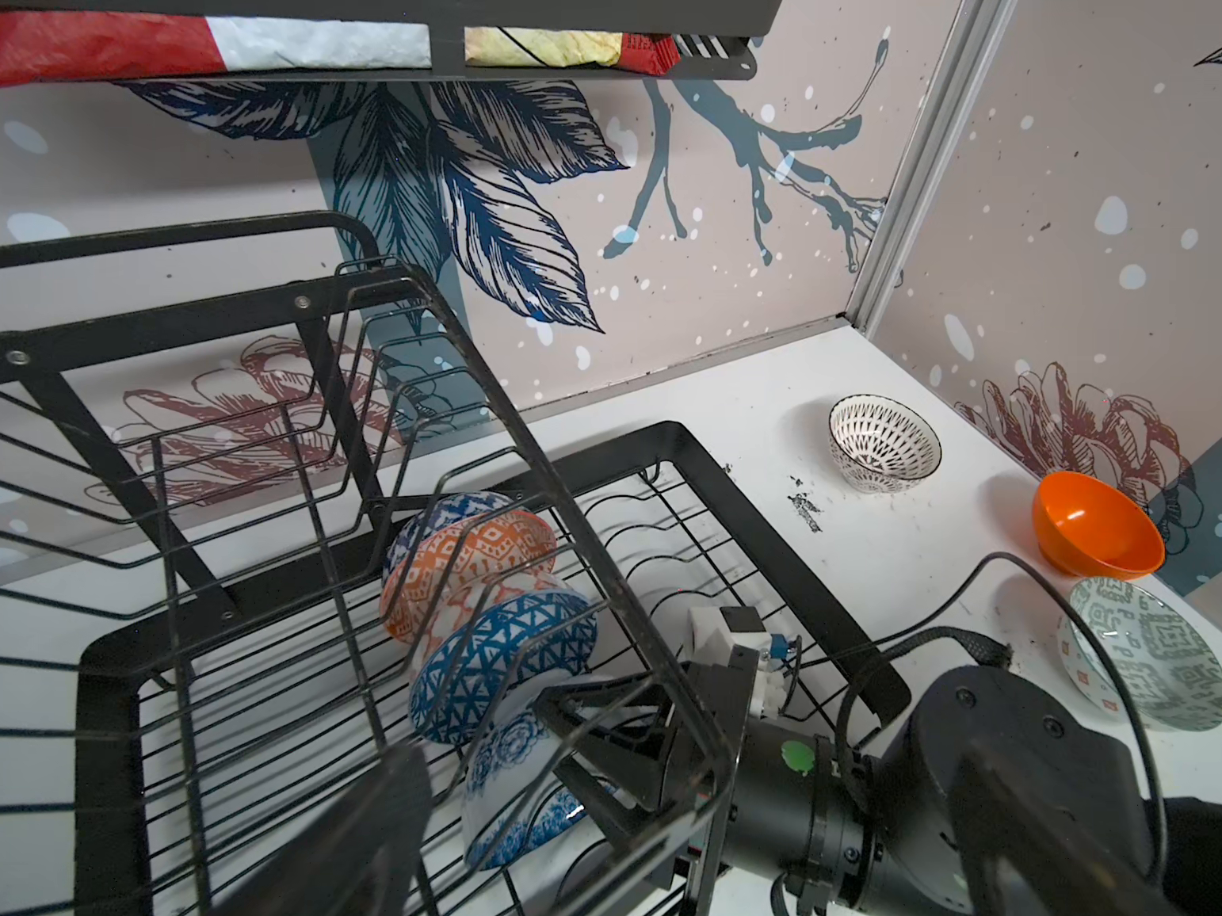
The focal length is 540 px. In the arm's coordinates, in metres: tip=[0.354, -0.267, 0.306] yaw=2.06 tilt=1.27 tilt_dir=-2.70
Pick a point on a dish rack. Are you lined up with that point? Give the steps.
Dish rack: pixel (759, 527)
Going straight down, the gripper lands: below the picture
Gap right in the picture ≈ 0.099 m
Gap up in the picture ≈ 0.246 m
Picture right, in the arm's axes = (cos(yaw), sin(yaw)) = (cos(2.06), sin(2.06)) = (-0.470, 0.883)
Picture up, in the arm's axes = (-sin(yaw), cos(yaw)) = (-0.883, -0.470)
Move = gap right · picture right + gap up · picture up = 0.099 · (-0.470, 0.883) + 0.246 · (-0.883, -0.470) = (-0.264, -0.028) m
Target = tip + move = (0.354, -0.267) + (-0.264, -0.028) = (0.090, -0.295) m
Length of the move = √((-0.264)² + (-0.028)²) = 0.265 m
Lined up (within 0.02 m)? 0.265 ≥ 0.02, so no
